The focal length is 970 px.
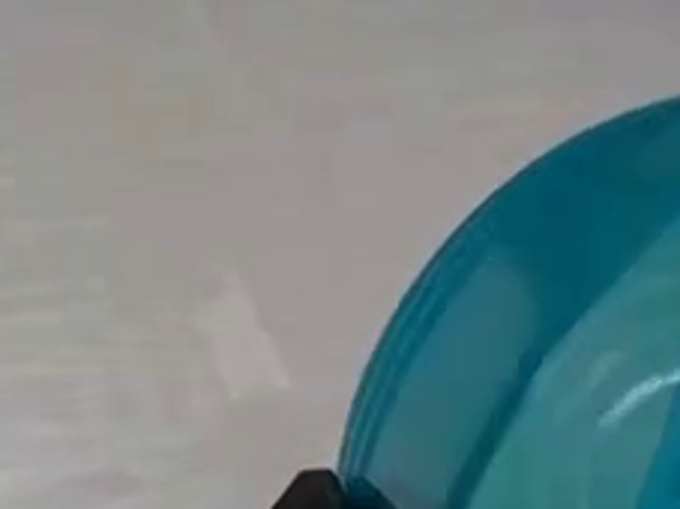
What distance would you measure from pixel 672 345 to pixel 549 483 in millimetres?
23

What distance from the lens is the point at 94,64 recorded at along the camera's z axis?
0.340 meters

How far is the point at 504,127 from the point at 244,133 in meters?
0.123

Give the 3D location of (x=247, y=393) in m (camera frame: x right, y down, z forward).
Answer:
(-0.029, 0.043, 0.295)

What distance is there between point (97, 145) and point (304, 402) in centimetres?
11.0

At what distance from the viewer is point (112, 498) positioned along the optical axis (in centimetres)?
25.7

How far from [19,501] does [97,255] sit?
0.084 metres

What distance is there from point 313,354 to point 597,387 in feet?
0.642

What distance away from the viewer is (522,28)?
0.464 m

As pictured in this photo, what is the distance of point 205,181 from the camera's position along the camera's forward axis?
1.095ft

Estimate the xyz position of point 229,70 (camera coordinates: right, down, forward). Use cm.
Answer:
(-4.2, -6.8, 36.7)

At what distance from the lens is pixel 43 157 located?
0.310m

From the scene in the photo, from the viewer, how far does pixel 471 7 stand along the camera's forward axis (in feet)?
1.491

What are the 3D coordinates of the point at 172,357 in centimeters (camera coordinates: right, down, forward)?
(-5.1, 3.2, 29.0)

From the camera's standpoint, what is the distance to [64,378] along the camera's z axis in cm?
27.1

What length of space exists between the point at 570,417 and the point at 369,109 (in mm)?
277

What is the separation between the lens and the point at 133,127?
33.2cm

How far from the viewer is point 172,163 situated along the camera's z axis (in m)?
0.331
